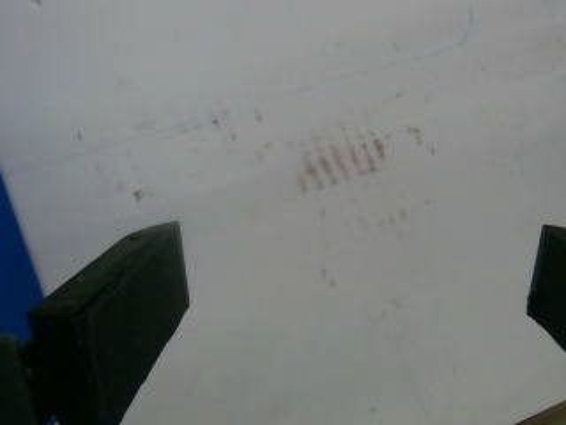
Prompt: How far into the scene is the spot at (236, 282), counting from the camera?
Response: About 0.280 m from the camera.

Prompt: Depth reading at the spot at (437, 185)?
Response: Estimated at 0.293 m.

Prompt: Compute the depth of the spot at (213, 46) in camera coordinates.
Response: It's about 0.293 m away.

